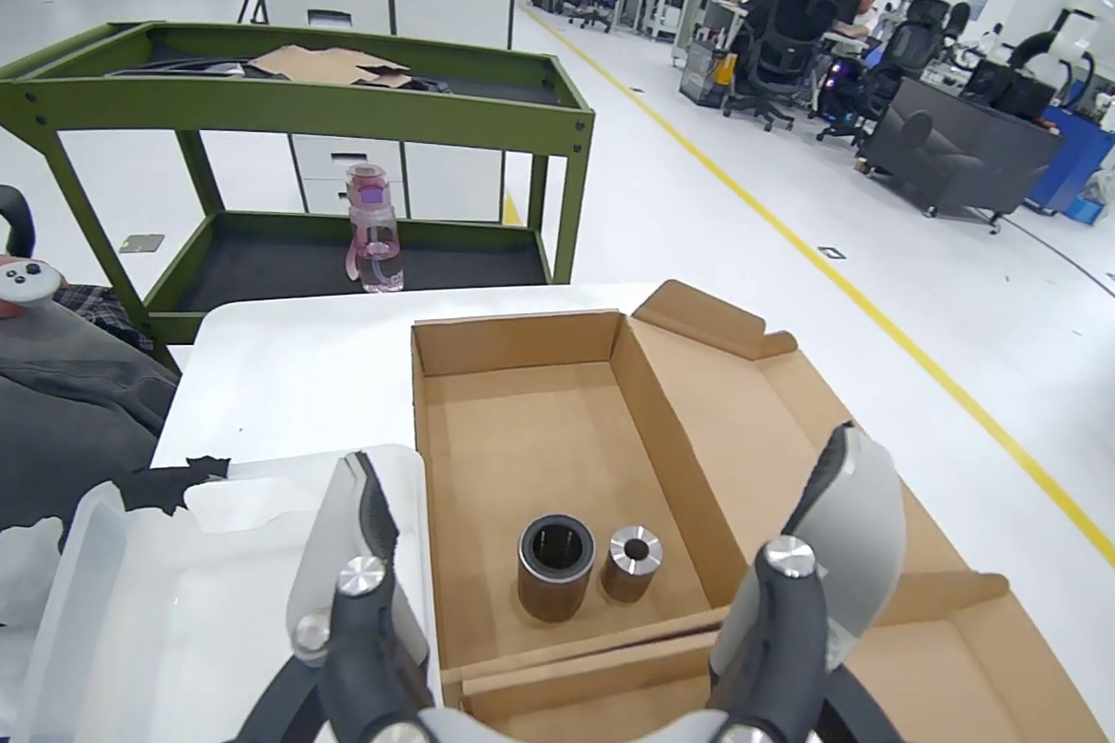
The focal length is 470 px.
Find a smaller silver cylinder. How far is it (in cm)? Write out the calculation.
Position in the image: (634, 563)
Edge pixels: (624, 602), (641, 526)
Span in pixels = √((641 − 624)² + (602 − 526)²) = 78 px
Real span ≈ 6.1 cm
Depth = focal length × real span ÷ span in pixels = 470 × 6.1 ÷ 78 = 36.8 cm
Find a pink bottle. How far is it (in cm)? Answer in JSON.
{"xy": [374, 230], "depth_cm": 80.1}
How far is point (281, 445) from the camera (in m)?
0.420
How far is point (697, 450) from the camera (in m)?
0.390
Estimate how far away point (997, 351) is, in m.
1.967
